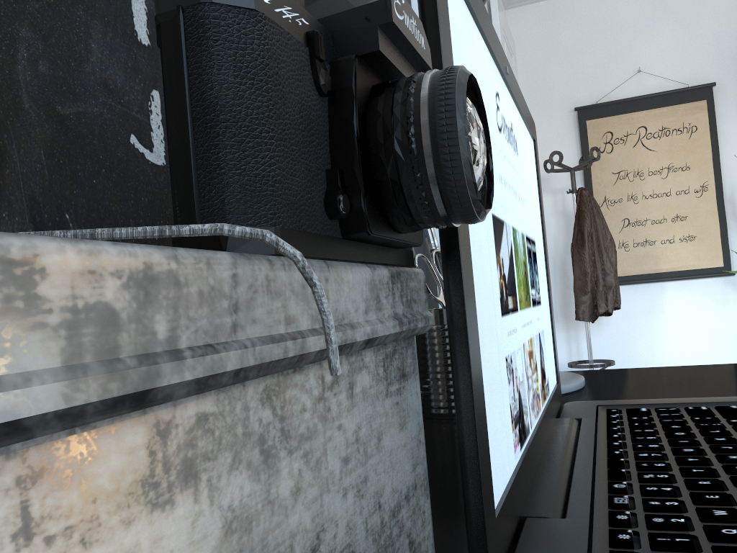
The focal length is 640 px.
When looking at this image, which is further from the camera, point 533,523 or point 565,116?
point 565,116

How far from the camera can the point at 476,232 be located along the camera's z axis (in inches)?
11.8

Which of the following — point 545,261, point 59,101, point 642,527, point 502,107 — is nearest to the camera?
point 642,527

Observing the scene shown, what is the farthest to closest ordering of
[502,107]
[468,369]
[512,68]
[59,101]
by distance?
[512,68]
[59,101]
[502,107]
[468,369]

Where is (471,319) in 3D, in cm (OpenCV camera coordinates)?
(4, 1, 26)

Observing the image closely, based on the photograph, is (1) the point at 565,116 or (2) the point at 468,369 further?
(1) the point at 565,116

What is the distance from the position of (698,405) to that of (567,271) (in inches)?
142

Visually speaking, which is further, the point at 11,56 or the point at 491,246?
the point at 11,56

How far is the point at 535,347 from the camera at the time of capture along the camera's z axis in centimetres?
49

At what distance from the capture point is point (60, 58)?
50 cm

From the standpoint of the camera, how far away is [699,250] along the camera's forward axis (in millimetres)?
3773

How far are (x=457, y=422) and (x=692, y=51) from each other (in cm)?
428

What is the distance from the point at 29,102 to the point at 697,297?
4.01 m

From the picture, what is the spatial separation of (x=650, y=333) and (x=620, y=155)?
1.10 meters

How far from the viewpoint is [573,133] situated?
4044mm

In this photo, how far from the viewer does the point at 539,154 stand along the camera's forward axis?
13.5ft

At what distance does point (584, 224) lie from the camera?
348 centimetres

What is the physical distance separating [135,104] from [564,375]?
65 cm

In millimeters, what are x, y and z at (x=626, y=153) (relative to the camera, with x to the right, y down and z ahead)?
(1578, -826, 3902)

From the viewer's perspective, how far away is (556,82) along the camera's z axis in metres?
4.08

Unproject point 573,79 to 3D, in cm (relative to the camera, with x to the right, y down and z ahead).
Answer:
(130, -132, 404)

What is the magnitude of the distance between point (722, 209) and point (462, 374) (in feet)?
13.3

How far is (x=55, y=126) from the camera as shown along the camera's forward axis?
0.49 meters
